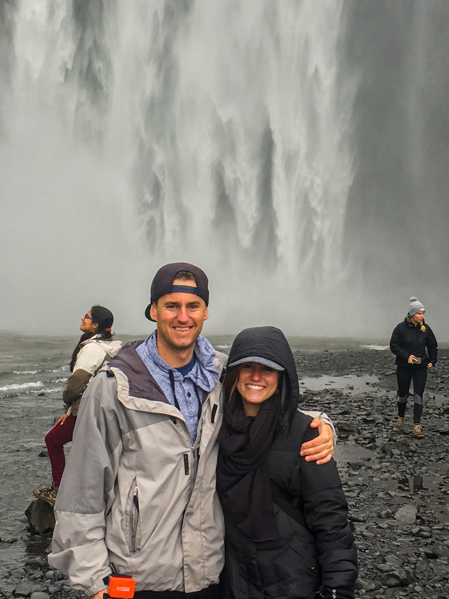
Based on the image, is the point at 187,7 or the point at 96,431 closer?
the point at 96,431

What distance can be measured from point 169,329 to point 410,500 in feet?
21.6

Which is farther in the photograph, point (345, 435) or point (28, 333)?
point (28, 333)

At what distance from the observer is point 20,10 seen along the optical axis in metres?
35.2

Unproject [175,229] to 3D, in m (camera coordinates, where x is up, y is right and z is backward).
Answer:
(3.01, -2.07, -34.38)

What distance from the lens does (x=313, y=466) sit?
10.7 ft

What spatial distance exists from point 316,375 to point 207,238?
1633 cm

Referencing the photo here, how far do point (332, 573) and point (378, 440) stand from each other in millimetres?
9012

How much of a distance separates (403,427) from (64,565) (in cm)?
1009

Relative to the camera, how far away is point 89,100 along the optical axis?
35.9 metres

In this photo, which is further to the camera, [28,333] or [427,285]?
[427,285]

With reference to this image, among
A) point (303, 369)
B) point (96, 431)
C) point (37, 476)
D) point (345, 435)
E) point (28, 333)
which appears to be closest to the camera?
point (96, 431)

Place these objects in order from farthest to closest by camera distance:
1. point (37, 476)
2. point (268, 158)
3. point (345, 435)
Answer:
1. point (268, 158)
2. point (345, 435)
3. point (37, 476)

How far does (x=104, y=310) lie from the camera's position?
6.79m

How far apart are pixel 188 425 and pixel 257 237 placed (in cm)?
3076

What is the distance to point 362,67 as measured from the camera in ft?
117

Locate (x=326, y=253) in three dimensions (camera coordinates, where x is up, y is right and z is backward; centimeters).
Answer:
(193, 415, -3363)

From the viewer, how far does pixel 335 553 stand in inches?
129

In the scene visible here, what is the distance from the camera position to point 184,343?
3253 millimetres

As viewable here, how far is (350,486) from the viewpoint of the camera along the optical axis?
31.7ft

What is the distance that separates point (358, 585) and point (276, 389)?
4.08m

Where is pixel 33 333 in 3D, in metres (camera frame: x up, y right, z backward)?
(-1.00, -6.06, -26.40)

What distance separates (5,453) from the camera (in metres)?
11.2
